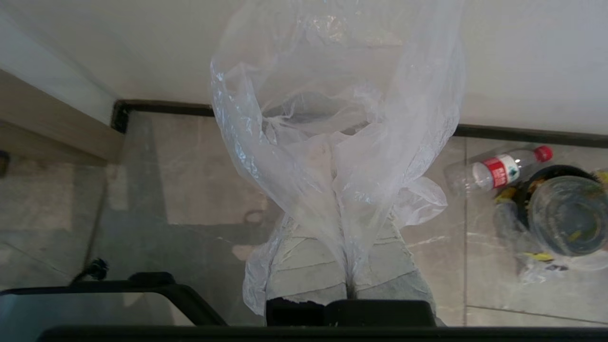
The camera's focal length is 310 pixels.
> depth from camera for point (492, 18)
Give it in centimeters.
36.1 cm
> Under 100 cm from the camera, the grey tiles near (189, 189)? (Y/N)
Y
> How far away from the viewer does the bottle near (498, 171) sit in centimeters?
61.4 cm
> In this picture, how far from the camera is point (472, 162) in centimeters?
67.5 cm
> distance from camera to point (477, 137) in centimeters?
68.6 cm
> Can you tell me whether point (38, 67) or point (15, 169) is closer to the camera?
point (38, 67)
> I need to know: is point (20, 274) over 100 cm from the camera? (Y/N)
N
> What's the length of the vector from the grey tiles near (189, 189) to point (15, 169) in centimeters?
43.5 cm
